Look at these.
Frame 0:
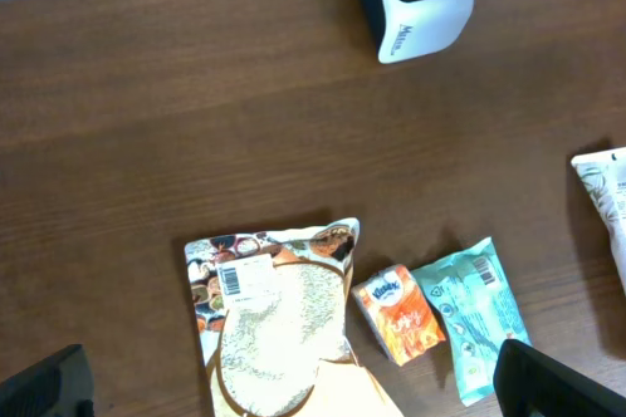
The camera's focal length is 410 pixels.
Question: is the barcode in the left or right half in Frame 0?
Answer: Right

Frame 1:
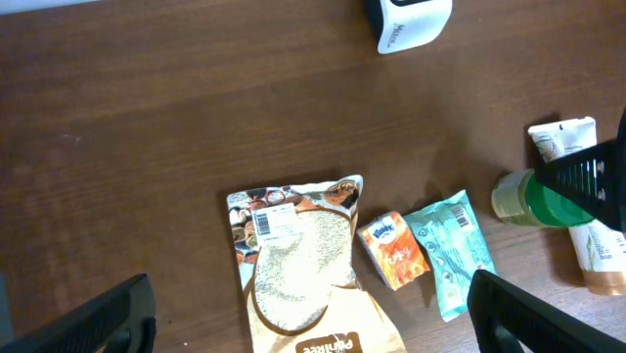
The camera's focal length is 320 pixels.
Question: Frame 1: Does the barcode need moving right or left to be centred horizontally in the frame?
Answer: Left

